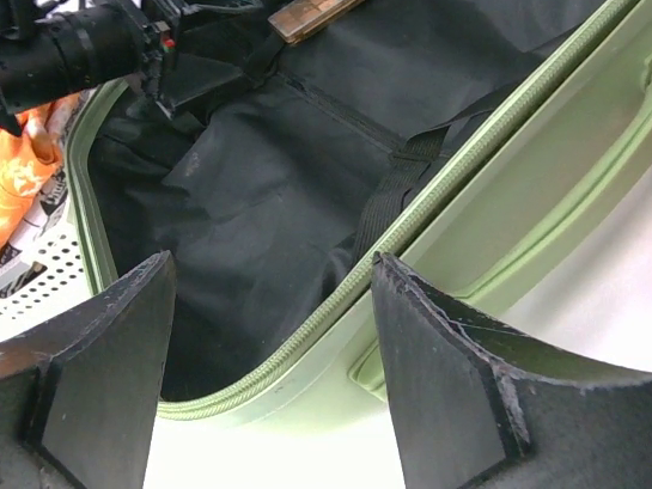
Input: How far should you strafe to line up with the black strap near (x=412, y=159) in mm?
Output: Right: 88 millimeters
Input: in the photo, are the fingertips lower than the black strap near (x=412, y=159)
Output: Yes
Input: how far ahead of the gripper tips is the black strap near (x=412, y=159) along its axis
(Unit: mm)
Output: 151 millimeters
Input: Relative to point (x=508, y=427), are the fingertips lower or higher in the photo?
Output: Higher
